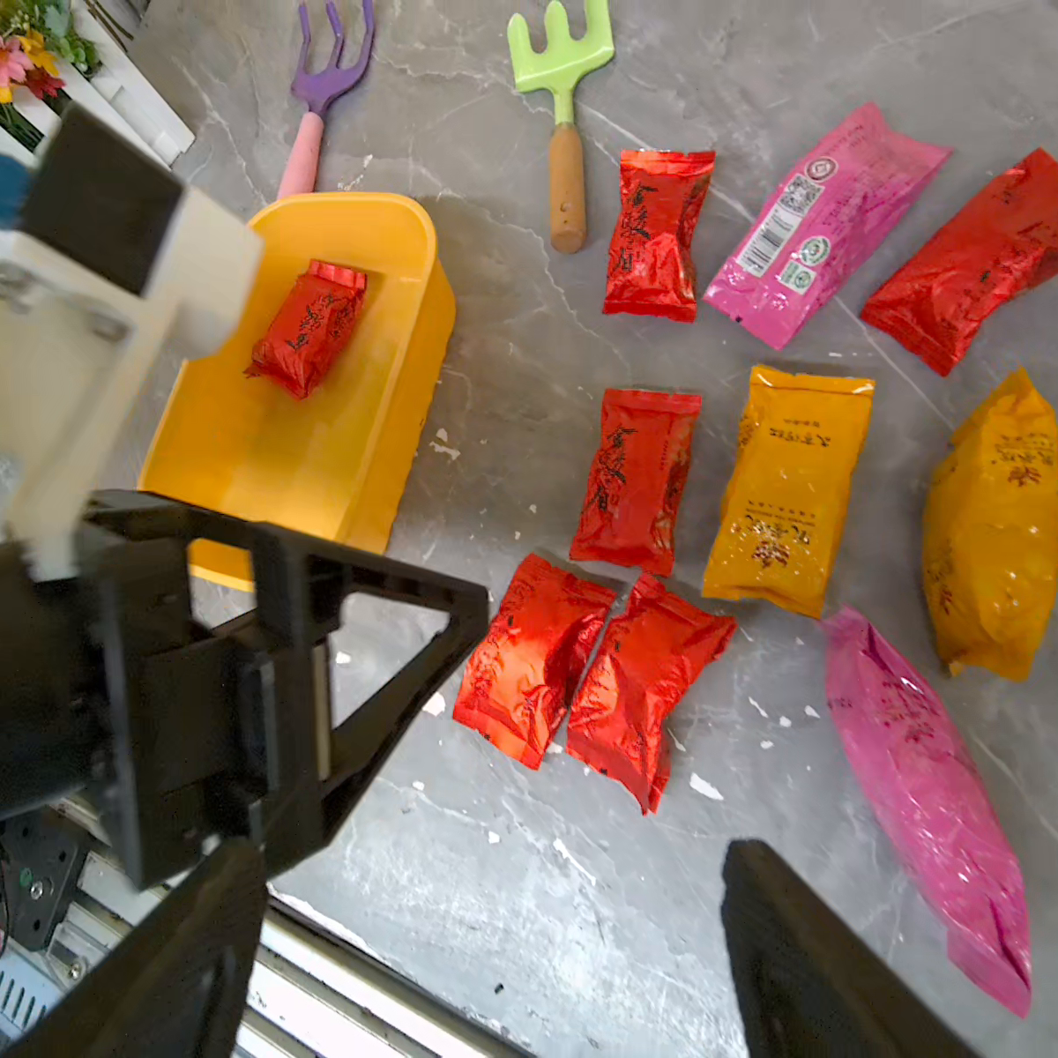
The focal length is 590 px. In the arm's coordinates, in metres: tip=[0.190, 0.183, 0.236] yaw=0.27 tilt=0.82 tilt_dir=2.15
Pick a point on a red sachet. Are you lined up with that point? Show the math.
Red sachet: pixel (1037, 222)
Spot straight below the gripper: (620, 782)
Gap right in the image ≈ 0.206 m
Gap up in the image ≈ 0.232 m
Image right, in the arm's axes = (cos(yaw), sin(yaw)) = (cos(0.27), sin(0.27)) = (0.964, 0.267)
Image up, in the arm's axes = (-sin(yaw), cos(yaw)) = (-0.267, 0.964)
Move = gap right × image right + gap up × image up = 0.206 × (0.964, 0.267) + 0.232 × (-0.267, 0.964) = (0.137, 0.279) m
New position = tip + move = (0.190, 0.183) + (0.137, 0.279) = (0.327, 0.462) m
Distance to move = √(0.137² + 0.279²) = 0.311 m
Lined up (within 0.02 m)? 0.311 ≥ 0.02, so no
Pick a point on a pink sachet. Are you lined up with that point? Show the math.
Pink sachet: pixel (848, 192)
Spot straight below the gripper: (620, 782)
Gap right in the image ≈ 0.134 m
Gap up in the image ≈ 0.268 m
Image right, in the arm's axes = (cos(yaw), sin(yaw)) = (cos(0.27), sin(0.27)) = (0.964, 0.267)
Image up, in the arm's axes = (-sin(yaw), cos(yaw)) = (-0.267, 0.964)
Move = gap right × image right + gap up × image up = 0.134 × (0.964, 0.267) + 0.268 × (-0.267, 0.964) = (0.058, 0.294) m
New position = tip + move = (0.190, 0.183) + (0.058, 0.294) = (0.248, 0.477) m
Distance to move = √(0.058² + 0.294²) = 0.300 m
Lined up (within 0.02 m)? 0.300 ≥ 0.02, so no
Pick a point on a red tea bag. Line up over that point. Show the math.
Red tea bag: pixel (666, 637)
Spot straight below the gripper: (620, 782)
Gap right in the image ≈ 0.027 m
Gap up in the image ≈ 0.062 m
Image right, in the arm's axes = (cos(yaw), sin(yaw)) = (cos(0.27), sin(0.27)) = (0.964, 0.267)
Image up, in the arm's axes = (-sin(yaw), cos(yaw)) = (-0.267, 0.964)
Move = gap right × image right + gap up × image up = 0.027 × (0.964, 0.267) + 0.062 × (-0.267, 0.964) = (0.009, 0.067) m
New position = tip + move = (0.190, 0.183) + (0.009, 0.067) = (0.199, 0.250) m
Distance to move = √(0.009² + 0.067²) = 0.068 m
Lined up already (within 0.02 m)? 0.068 ≥ 0.02, so no
